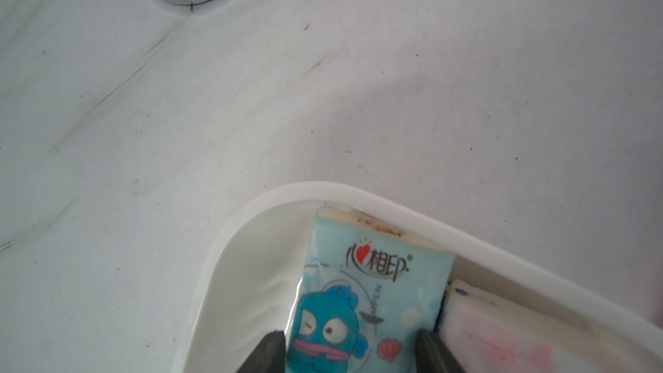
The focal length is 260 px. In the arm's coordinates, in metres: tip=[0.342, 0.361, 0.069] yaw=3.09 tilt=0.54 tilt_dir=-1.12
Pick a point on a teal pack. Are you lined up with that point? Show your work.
Teal pack: pixel (376, 287)
Spot straight below the gripper: (354, 346)
Error right in the image ≈ 0.009 m
Error up in the image ≈ 0.022 m
Image right, in the arm's axes = (cos(yaw), sin(yaw)) = (cos(3.09), sin(3.09)) = (-0.999, 0.052)
Image up, in the arm's axes = (-sin(yaw), cos(yaw)) = (-0.052, -0.999)
Move = error right × image right + error up × image up = 0.009 × (-0.999, 0.052) + 0.022 × (-0.052, -0.999) = (-0.010, -0.022) m
New position = tip + move = (0.342, 0.361) + (-0.010, -0.022) = (0.332, 0.339) m
Length of the move = √((-0.010)² + (-0.022)²) = 0.024 m
Lined up (within 0.02 m)? 0.024 ≥ 0.02, so no
